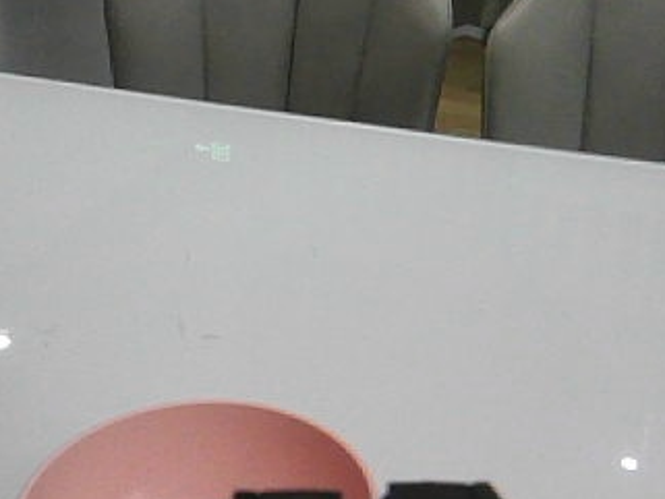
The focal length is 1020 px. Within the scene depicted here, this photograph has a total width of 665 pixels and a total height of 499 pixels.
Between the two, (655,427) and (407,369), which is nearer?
(655,427)

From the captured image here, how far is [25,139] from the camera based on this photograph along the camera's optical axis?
868mm

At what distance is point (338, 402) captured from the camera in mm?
539

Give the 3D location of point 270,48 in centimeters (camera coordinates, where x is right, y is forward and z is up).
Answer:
(-8.2, 136.7, 26.6)

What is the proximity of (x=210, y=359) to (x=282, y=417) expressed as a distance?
0.152 m

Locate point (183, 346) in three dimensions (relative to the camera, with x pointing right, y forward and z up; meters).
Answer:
(-0.086, 0.584, -0.056)

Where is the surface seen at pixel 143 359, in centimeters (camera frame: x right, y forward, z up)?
(-10.6, 57.2, -6.2)

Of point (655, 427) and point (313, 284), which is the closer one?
point (655, 427)

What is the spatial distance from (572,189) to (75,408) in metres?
0.438

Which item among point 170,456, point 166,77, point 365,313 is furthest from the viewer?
point 166,77

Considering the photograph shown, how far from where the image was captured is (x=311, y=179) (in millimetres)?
808

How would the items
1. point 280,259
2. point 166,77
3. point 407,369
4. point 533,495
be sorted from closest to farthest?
point 533,495, point 407,369, point 280,259, point 166,77

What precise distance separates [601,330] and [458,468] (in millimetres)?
166

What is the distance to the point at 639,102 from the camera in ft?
3.966

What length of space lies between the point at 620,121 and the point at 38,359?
2.790ft

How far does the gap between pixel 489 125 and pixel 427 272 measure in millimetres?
558

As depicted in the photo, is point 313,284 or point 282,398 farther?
point 313,284

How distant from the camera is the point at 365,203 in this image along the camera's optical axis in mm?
766

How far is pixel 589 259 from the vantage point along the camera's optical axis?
693 millimetres

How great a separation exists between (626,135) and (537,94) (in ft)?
0.418

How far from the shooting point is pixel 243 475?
0.428 meters

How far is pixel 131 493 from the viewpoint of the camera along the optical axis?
0.413 meters

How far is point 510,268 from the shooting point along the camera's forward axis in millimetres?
679
